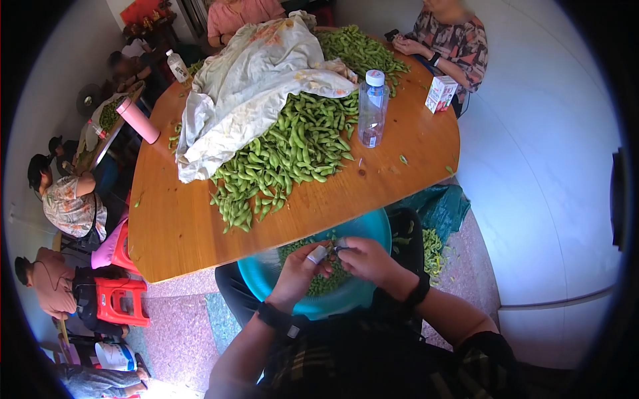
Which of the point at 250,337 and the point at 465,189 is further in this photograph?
the point at 465,189

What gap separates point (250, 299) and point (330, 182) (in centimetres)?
36.0

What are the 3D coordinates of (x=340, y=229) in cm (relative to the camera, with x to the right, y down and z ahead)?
(8.3, 10.2, 67.9)

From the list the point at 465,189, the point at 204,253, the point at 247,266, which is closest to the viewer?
the point at 204,253

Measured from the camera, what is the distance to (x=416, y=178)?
40.5cm

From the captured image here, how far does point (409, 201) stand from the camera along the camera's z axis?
3.739 feet

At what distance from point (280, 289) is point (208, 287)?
3.492 feet

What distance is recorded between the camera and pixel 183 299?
107.7 centimetres

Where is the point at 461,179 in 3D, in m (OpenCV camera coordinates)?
(1.064, -0.144, 1.216)

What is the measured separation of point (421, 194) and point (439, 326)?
1.004 metres

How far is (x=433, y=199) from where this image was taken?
107.4 cm

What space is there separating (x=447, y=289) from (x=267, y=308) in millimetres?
1174

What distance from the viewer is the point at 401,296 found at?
0.295 meters

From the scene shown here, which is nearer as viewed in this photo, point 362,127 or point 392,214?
point 362,127

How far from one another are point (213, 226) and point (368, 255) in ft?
1.069

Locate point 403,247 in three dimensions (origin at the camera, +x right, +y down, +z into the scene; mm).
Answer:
(237, 131, 508)

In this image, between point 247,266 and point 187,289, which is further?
point 187,289

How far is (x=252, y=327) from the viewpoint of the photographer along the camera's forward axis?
30.2cm

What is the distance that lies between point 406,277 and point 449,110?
1.732 feet

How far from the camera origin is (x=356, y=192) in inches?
15.98

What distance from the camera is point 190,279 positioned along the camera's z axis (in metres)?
1.122

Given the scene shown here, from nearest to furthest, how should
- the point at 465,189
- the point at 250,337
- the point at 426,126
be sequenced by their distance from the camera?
the point at 250,337
the point at 426,126
the point at 465,189

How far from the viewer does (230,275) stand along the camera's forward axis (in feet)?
1.682
